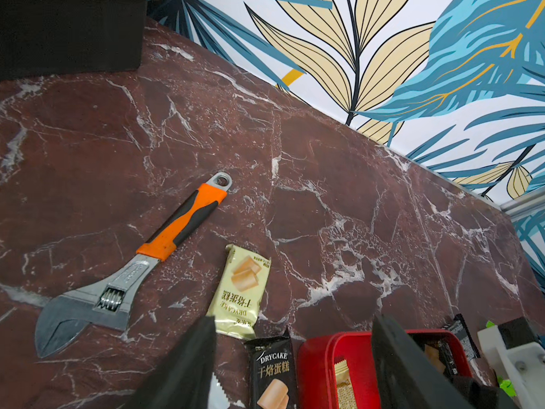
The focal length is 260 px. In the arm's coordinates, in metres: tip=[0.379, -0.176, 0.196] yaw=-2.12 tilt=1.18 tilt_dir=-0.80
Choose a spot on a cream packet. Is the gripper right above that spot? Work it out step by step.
Cream packet: at (243, 292)
Spot straight below the gripper: (181, 360)
Gap right in the image: about 0.042 m
Gap up in the image: about 0.053 m
Image right, in the arm's axes = (cos(yaw), sin(yaw)) = (cos(-2.12), sin(-2.12)) = (-0.522, -0.853)
Image up, in the arm's axes = (-sin(yaw), cos(yaw)) = (0.853, -0.522)
Move = gap right * image right + gap up * image up = 0.042 * (-0.522, -0.853) + 0.053 * (0.853, -0.522) = (0.023, -0.063) m
Target = tip + move = (0.379, -0.176) + (0.023, -0.063) = (0.402, -0.239) m
Distance to move = sqrt(0.023^2 + (-0.063)^2) = 0.067 m
Lined up (within 0.02 m)? 0.067 >= 0.02, so no
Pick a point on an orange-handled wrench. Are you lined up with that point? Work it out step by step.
Orange-handled wrench: at (129, 272)
Spot straight below the gripper: (181, 360)
Gap right in the image: about -0.058 m
Gap up in the image: about 0.058 m
Image right, in the arm's axes = (cos(yaw), sin(yaw)) = (cos(-2.12), sin(-2.12)) = (-0.522, -0.853)
Image up, in the arm's axes = (-sin(yaw), cos(yaw)) = (0.853, -0.522)
Move = gap right * image right + gap up * image up = -0.058 * (-0.522, -0.853) + 0.058 * (0.853, -0.522) = (0.080, 0.019) m
Target = tip + move = (0.379, -0.176) + (0.080, 0.019) = (0.459, -0.157) m
Distance to move = sqrt(0.080^2 + 0.019^2) = 0.082 m
Lined up (within 0.02 m)? 0.082 >= 0.02, so no
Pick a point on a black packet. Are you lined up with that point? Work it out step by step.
Black packet: at (274, 369)
Spot straight below the gripper: (181, 360)
Gap right in the image: about 0.077 m
Gap up in the image: about -0.005 m
Image right, in the arm's axes = (cos(yaw), sin(yaw)) = (cos(-2.12), sin(-2.12)) = (-0.522, -0.853)
Image up, in the arm's axes = (-sin(yaw), cos(yaw)) = (0.853, -0.522)
Move = gap right * image right + gap up * image up = 0.077 * (-0.522, -0.853) + (-0.005) * (0.853, -0.522) = (-0.044, -0.063) m
Target = tip + move = (0.379, -0.176) + (-0.044, -0.063) = (0.335, -0.239) m
Distance to move = sqrt((-0.044)^2 + (-0.063)^2) = 0.077 m
Lined up (within 0.02 m)? 0.077 >= 0.02, so no
